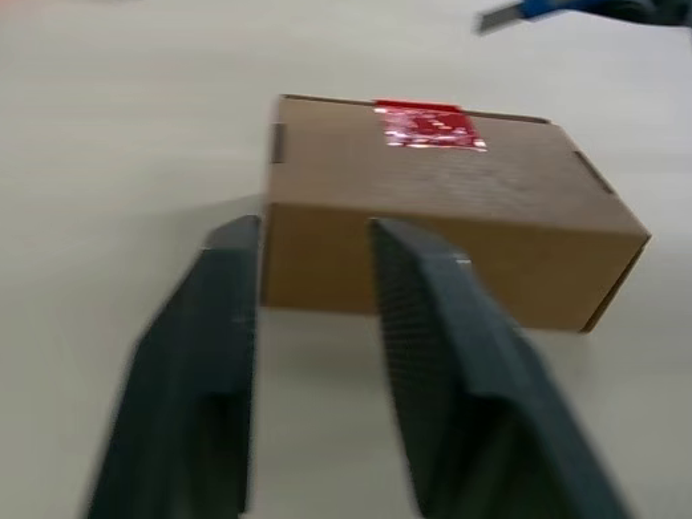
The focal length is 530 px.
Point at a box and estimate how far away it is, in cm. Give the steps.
Location: (566, 219)
Edges: (267, 200), (648, 233)
Span in the image = sqrt((648 - 267)^2 + (233 - 200)^2) = 382 px
True span: about 15.5 cm
Distance = focal length * true span / span in the image = 530 * 15.5 / 382 = 21.5 cm
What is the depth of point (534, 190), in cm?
23.3
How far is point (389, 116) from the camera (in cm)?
28.0
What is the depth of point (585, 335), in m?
0.251
